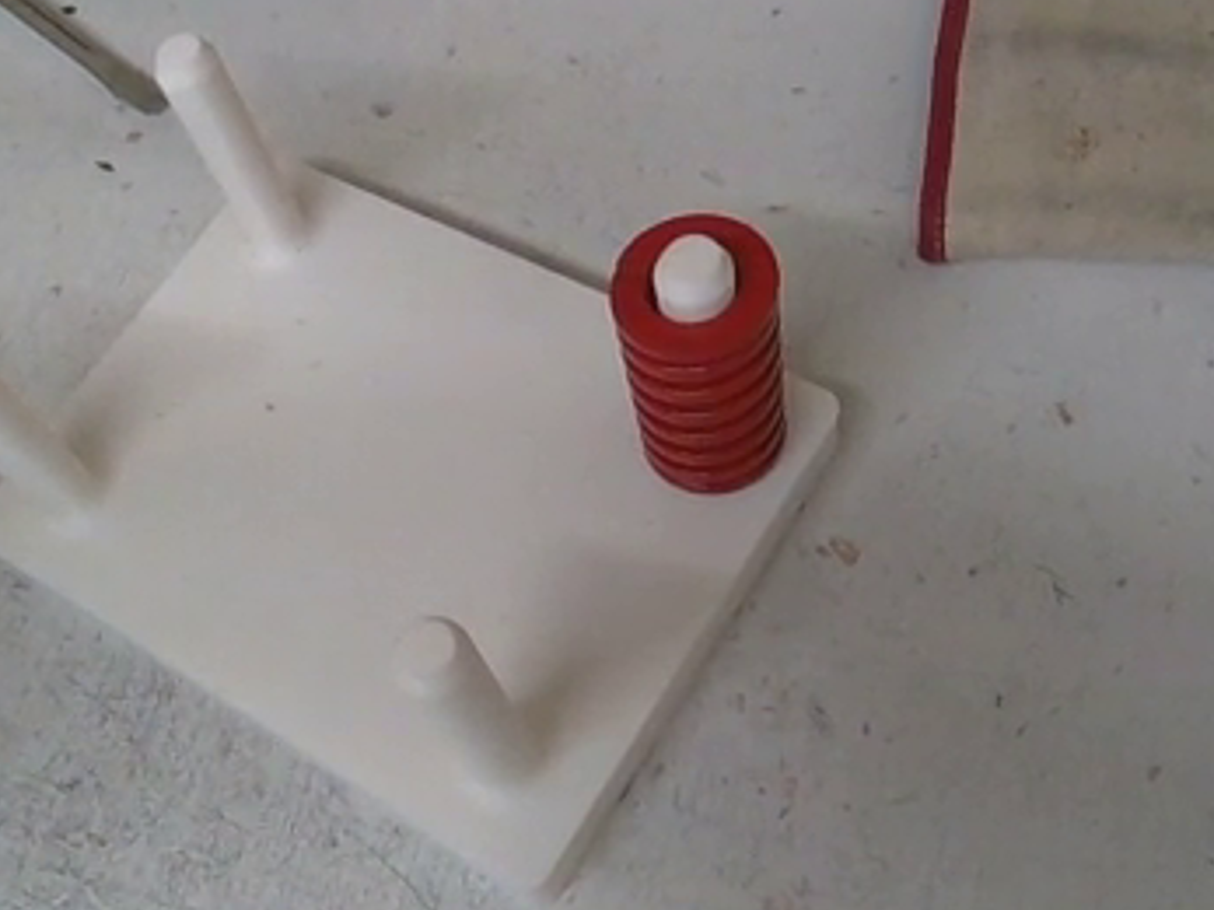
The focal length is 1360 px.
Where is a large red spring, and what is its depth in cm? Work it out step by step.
Location: (697, 278)
Opposite edges: (622, 357), (780, 350)
Apparent size = sqrt((780 - 622)**2 + (357 - 350)**2) = 158 px
Actual size ~ 2.8 cm
Depth = focal length * actual size / apparent size = 1360 * 2.8 / 158 = 24.1 cm
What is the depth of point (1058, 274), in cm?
29.9
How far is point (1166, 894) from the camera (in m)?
0.243
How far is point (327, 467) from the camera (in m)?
0.297
